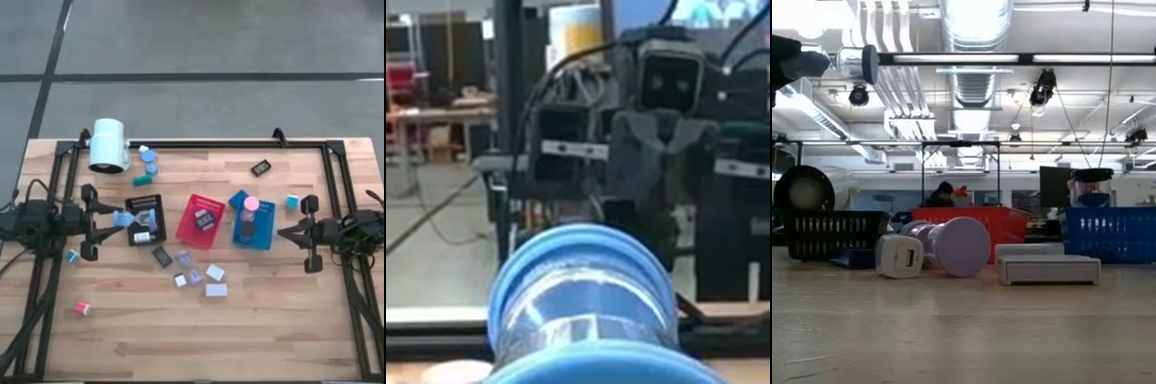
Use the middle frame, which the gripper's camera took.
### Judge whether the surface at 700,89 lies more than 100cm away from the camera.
no

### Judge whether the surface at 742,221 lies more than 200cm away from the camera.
no

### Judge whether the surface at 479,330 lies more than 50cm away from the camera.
yes

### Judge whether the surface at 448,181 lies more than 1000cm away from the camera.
no

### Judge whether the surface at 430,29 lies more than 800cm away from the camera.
no

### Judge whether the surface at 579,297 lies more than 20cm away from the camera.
no

